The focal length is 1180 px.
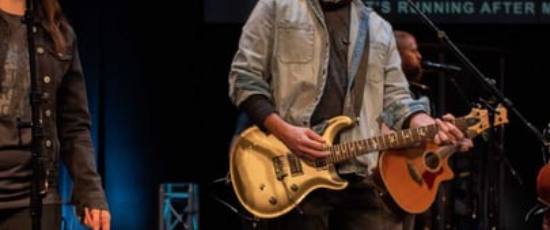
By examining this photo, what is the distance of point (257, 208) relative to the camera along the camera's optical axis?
433 centimetres

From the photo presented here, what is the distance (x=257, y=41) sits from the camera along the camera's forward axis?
4371 millimetres

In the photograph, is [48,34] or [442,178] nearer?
[48,34]

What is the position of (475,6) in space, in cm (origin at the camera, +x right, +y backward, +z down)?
(162, -948, -87)

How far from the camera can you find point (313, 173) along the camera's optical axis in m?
4.25

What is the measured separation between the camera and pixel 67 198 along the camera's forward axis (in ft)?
29.8

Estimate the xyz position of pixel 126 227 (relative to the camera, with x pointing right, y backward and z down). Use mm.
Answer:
(-1227, -9822, 934)

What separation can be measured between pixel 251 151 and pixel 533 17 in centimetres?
556

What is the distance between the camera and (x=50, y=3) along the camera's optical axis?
3.69 meters

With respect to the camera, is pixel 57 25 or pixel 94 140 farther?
pixel 94 140

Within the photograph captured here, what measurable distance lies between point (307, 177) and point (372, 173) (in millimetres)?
415

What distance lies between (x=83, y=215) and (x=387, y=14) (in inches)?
245

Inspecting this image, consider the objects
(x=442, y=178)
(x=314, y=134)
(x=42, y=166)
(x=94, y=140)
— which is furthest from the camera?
(x=94, y=140)

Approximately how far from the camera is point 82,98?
373cm

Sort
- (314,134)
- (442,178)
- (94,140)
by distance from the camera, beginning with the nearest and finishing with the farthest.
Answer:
(314,134)
(442,178)
(94,140)

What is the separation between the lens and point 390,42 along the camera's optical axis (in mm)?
4536

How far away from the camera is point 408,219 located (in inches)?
256

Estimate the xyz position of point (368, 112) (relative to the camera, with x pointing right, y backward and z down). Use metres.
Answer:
(0.35, -4.42, -0.01)

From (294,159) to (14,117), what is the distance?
119cm

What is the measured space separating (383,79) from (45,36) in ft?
4.67

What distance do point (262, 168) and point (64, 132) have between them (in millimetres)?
941

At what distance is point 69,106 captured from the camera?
3.70 meters

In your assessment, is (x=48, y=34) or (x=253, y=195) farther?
(x=253, y=195)
